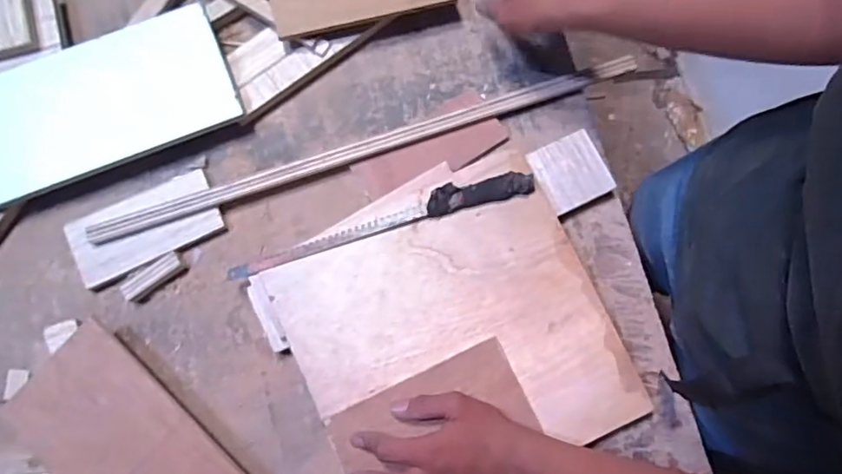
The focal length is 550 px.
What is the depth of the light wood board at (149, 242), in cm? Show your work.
Opposite edges: (78, 269), (218, 209)
Actual size ≈ 16.3 cm
Size in pixels = √((218 − 78)² + (269 − 209)²) = 152 px
Distance from the camera = focal length × actual size ÷ size in pixels = 550 × 16.3 ÷ 152 = 59.0 cm
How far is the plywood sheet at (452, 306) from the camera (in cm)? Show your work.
Opposite edges: (439, 165), (581, 446)
Actual size ≈ 31.6 cm
Size in pixels = √((581 − 439)² + (446 − 165)²) = 315 px
Distance from the camera = focal length × actual size ÷ size in pixels = 550 × 31.6 ÷ 315 = 55.2 cm
